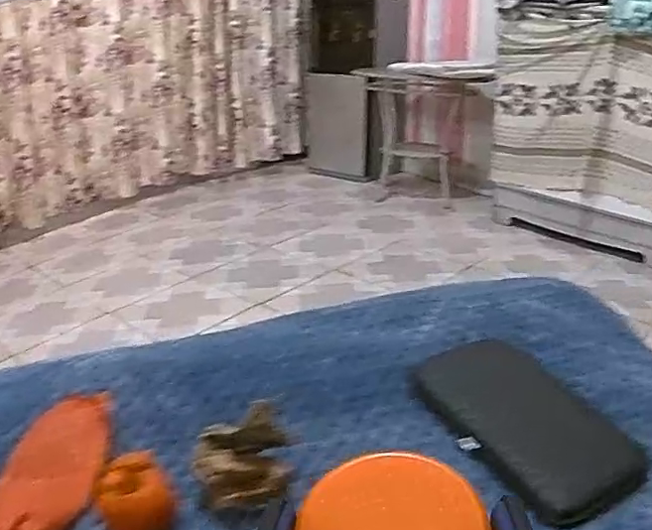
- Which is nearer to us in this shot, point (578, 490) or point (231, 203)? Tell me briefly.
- Looking at point (578, 490) and point (231, 203), the camera sits closer to point (578, 490).
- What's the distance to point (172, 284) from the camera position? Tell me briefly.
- Relative to the camera, point (172, 284) sits at a depth of 182 centimetres.
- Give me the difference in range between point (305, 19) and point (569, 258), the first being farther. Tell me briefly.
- Along the optical axis, point (305, 19) is offset behind point (569, 258) by 95 centimetres.
